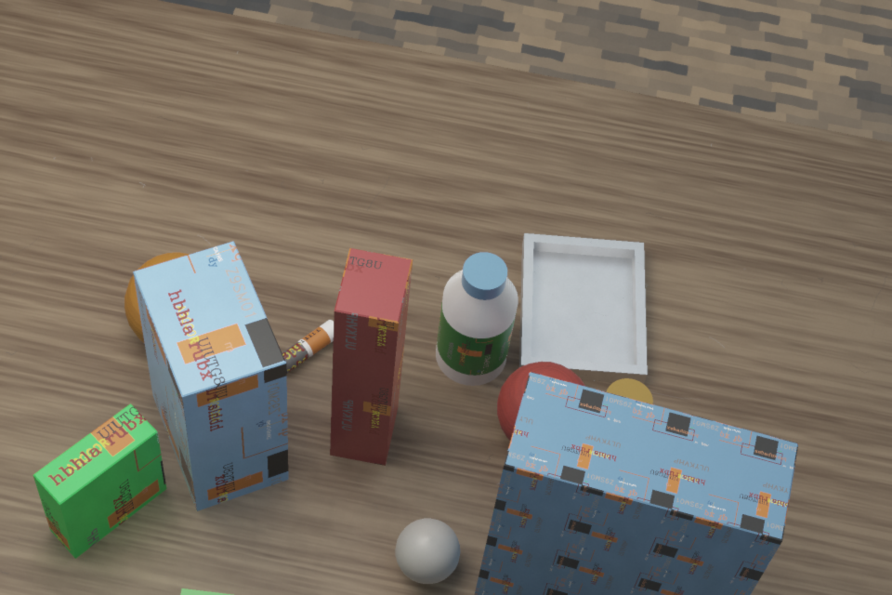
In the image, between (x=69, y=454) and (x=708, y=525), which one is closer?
(x=708, y=525)

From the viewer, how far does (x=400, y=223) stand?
1245 mm

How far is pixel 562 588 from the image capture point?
1.038 metres

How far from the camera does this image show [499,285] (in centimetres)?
108.9

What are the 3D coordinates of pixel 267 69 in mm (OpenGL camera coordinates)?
(-144, 184, -1317)

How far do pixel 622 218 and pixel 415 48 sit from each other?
3.763 ft

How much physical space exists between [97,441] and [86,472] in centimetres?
2.3

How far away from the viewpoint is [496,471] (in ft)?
3.733

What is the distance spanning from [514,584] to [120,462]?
0.862 feet

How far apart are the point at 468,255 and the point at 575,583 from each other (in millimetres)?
303

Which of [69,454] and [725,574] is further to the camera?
[69,454]

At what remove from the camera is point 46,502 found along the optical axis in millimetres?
1039

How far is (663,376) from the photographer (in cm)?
118.9

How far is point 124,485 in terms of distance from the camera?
1.059 meters

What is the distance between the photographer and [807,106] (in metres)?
2.351

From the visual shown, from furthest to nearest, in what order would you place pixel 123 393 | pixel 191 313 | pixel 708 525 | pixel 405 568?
pixel 123 393, pixel 405 568, pixel 191 313, pixel 708 525

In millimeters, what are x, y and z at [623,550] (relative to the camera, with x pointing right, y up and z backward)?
(106, -150, -971)
